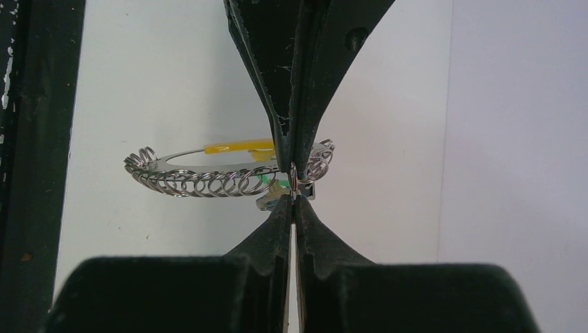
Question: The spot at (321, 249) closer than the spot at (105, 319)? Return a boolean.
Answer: False

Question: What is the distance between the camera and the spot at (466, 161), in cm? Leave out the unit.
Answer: 65.8

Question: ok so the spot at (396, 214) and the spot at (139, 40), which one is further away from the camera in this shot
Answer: spot at (396, 214)

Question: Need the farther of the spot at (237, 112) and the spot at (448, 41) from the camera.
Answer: spot at (448, 41)

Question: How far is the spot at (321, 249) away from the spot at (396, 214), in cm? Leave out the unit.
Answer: 53.4

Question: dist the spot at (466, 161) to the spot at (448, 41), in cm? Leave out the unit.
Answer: 29.0

